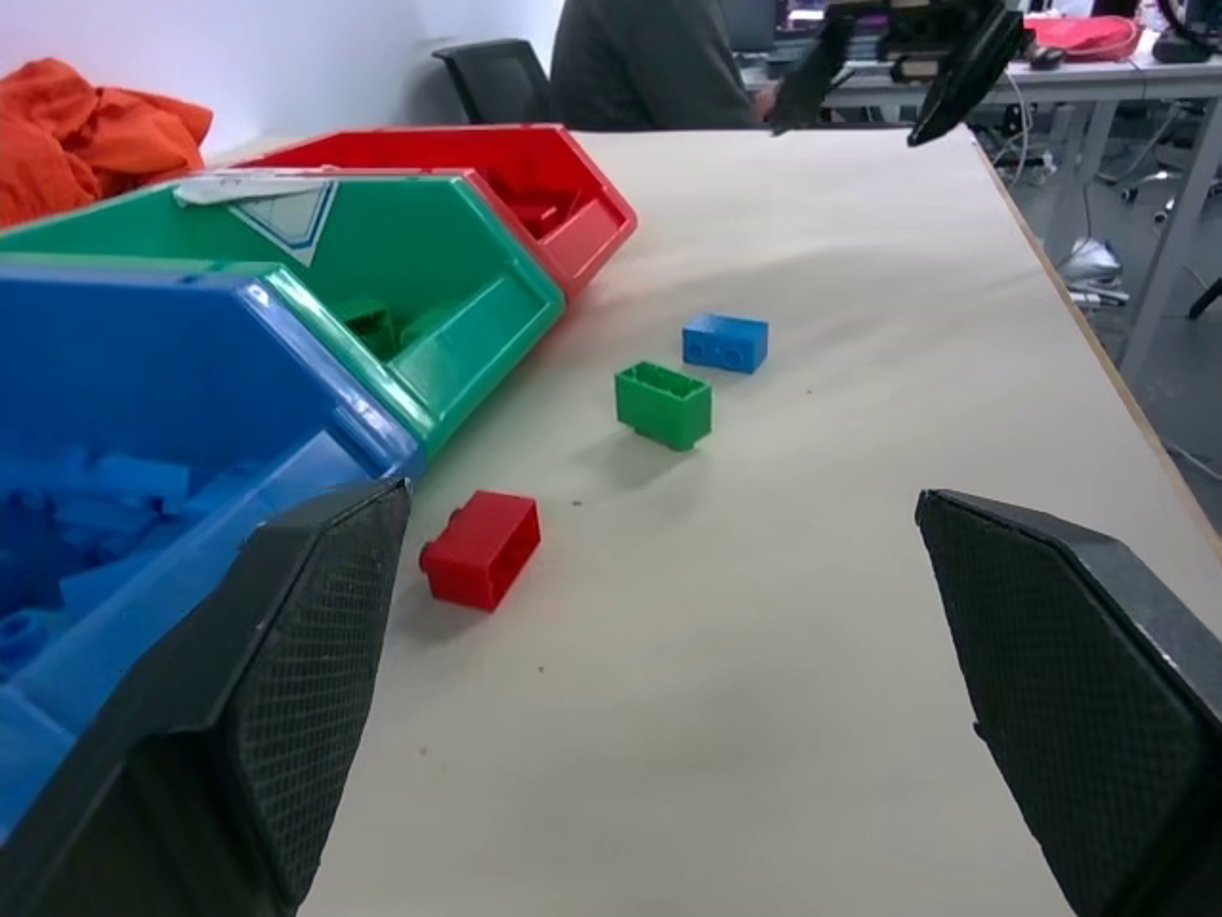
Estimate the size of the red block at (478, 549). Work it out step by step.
Real size ~ 3.5 cm
Edge pixels: (445, 600), (514, 497)
Size in pixels = sqrt((514 - 445)**2 + (600 - 497)**2) = 124 px
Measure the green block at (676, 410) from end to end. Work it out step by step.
Real size ~ 3.7 cm
Edge pixels: (615, 390), (711, 422)
Size in pixels = sqrt((711 - 615)**2 + (422 - 390)**2) = 101 px
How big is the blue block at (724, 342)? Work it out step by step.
Real size ~ 3.4 cm
Edge pixels: (685, 337), (766, 349)
Size in pixels = sqrt((766 - 685)**2 + (349 - 337)**2) = 82 px
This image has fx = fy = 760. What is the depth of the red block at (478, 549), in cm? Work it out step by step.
Depth = focal length * real size / size in pixels = 760 * 3.5 / 124 = 21.5 cm
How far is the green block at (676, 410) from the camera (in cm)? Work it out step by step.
Depth = focal length * real size / size in pixels = 760 * 3.7 / 101 = 27.8 cm
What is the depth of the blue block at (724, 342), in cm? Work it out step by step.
Depth = focal length * real size / size in pixels = 760 * 3.4 / 82 = 31.5 cm
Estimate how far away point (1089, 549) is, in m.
0.073
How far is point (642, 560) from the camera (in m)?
0.217
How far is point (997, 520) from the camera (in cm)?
8.5
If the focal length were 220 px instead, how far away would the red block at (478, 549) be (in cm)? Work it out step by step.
Depth = focal length * real size / size in pixels = 220 * 3.5 / 124 = 6.2 cm
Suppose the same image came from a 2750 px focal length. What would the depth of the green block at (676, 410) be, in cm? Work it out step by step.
Depth = focal length * real size / size in pixels = 2750 * 3.7 / 101 = 100.7 cm
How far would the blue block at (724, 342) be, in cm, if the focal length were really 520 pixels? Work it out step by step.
Depth = focal length * real size / size in pixels = 520 * 3.4 / 82 = 21.6 cm
